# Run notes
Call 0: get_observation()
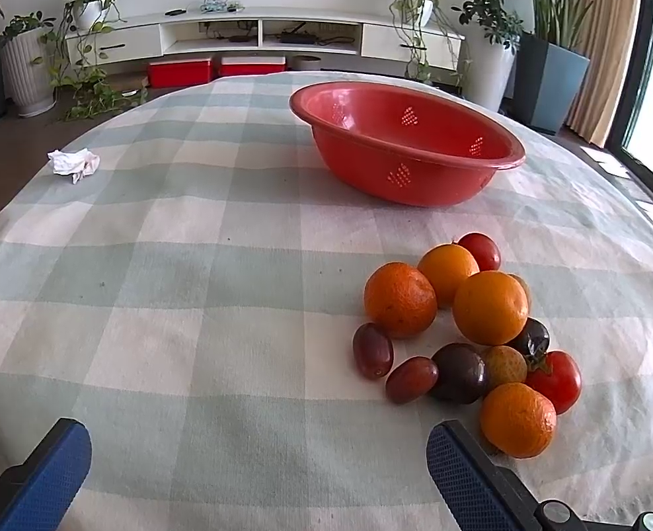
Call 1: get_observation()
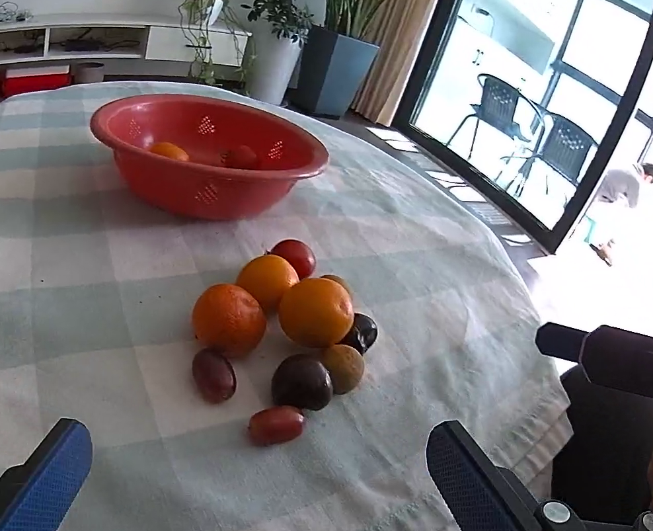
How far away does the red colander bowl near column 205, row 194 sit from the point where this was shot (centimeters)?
26.5
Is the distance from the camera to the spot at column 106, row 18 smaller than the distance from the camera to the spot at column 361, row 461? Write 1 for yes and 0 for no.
0
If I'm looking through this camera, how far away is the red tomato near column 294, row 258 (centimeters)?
26.1
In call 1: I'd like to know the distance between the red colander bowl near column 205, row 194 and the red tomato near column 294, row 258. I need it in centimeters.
7.5
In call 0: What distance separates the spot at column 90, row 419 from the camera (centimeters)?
15.0
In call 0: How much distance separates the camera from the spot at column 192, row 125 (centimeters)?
39.9
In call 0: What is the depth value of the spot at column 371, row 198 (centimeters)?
31.8
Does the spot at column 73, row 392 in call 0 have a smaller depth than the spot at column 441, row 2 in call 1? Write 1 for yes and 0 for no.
1
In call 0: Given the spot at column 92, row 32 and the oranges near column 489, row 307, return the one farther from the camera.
spot at column 92, row 32
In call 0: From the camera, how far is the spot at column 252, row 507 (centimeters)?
13.3
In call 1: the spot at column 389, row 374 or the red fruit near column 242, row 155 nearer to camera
spot at column 389, row 374
